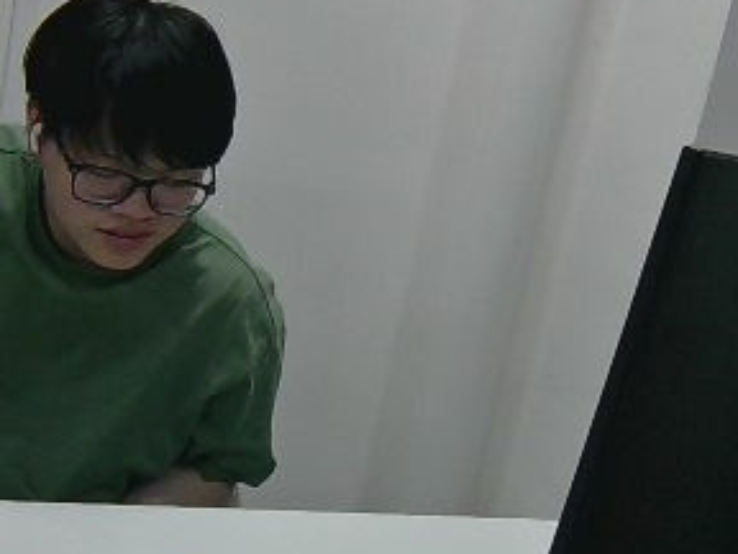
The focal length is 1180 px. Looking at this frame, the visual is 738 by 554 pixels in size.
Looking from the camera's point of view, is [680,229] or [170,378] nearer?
[680,229]

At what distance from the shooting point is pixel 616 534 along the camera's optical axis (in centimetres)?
50.4

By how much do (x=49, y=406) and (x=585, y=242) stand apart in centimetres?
107.5

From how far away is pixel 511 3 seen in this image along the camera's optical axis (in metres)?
2.231

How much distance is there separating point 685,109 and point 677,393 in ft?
4.808

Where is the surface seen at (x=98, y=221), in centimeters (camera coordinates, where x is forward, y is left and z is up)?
(116.3, 25.4, 5.1)

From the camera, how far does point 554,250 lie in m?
2.168

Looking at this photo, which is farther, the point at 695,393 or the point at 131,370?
the point at 131,370

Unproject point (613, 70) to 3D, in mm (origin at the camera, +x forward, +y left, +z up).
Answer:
(2061, -429, 362)

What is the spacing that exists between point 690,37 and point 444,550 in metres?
1.090

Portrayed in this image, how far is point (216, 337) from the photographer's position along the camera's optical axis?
1.328 m

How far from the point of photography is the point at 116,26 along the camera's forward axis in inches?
43.30

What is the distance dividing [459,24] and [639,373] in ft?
6.565

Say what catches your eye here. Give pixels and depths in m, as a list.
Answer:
- person (60, 306): 1.291 m

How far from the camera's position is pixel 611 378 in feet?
1.564

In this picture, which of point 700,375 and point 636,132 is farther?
point 636,132

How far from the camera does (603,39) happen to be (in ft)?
6.883

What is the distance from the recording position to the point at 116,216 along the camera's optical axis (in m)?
1.153
